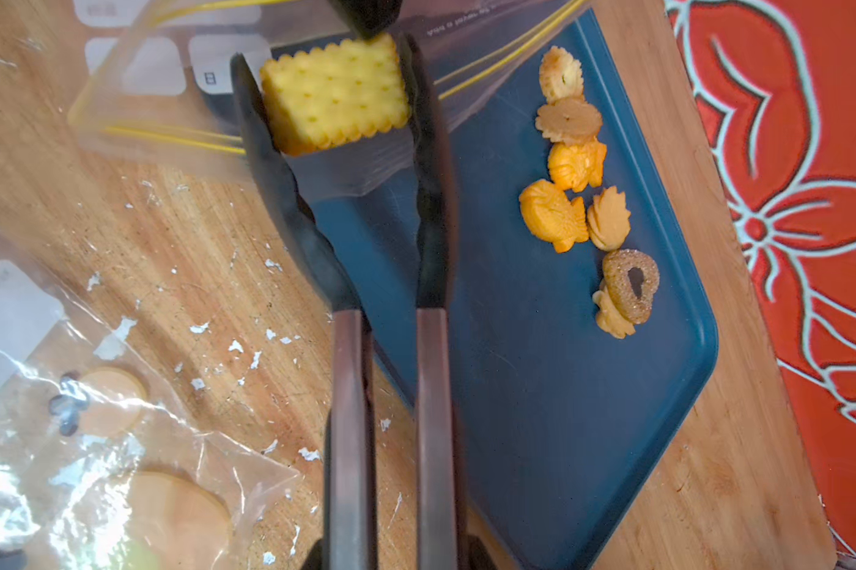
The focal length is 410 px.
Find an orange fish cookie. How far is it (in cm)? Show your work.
Pixel: (555, 219)
Edge pixels: (537, 181), (572, 245)
Size in pixels = sqrt((572 - 537)**2 + (245 - 181)**2) = 73 px
True size ~ 4.8 cm
Depth = focal length * true size / size in pixels = 410 * 4.8 / 73 = 27.0 cm
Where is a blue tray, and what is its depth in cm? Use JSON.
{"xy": [571, 402], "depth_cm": 29.5}
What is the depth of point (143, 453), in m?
0.181
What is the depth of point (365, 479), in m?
0.079
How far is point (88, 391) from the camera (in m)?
0.172
